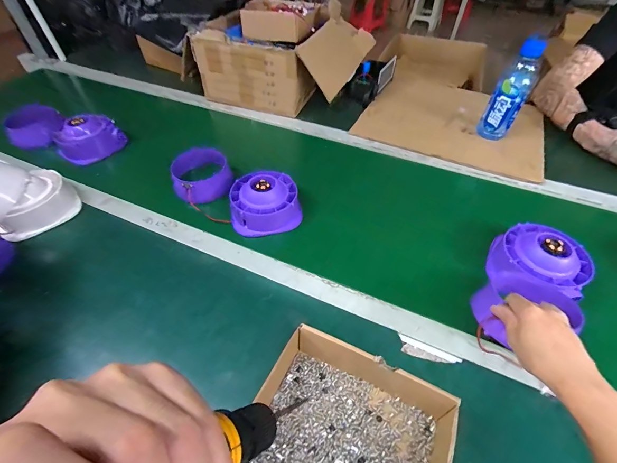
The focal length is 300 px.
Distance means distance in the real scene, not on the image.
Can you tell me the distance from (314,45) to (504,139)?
53.1 cm

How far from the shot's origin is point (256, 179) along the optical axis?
57.7 cm

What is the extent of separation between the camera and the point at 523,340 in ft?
1.091

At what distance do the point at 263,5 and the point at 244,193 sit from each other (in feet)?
2.614

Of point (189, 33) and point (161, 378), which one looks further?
point (189, 33)

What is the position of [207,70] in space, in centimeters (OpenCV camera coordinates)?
(-26.5, -42.5, 79.9)

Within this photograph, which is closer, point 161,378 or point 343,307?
point 161,378

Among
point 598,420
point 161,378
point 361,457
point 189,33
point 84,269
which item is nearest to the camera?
point 161,378

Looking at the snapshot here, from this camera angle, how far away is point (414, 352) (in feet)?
1.403

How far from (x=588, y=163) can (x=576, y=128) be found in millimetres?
105

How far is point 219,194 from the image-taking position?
0.648 metres

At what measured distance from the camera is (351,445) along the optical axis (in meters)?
0.348

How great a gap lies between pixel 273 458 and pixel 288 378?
0.086 metres

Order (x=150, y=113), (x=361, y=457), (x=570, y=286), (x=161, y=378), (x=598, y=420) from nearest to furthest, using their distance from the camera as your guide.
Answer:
(x=161, y=378) < (x=598, y=420) < (x=361, y=457) < (x=570, y=286) < (x=150, y=113)

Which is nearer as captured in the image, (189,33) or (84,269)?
(84,269)

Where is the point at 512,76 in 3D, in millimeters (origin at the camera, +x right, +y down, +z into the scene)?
(452, -343, 671)

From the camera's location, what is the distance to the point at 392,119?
817mm

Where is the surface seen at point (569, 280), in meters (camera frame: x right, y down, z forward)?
(0.404, 0.076, 0.469)

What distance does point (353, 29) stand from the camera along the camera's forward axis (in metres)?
0.936

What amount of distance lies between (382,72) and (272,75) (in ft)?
1.045

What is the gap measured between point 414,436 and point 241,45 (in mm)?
832

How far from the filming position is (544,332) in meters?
0.327

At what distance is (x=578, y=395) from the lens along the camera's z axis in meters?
0.278
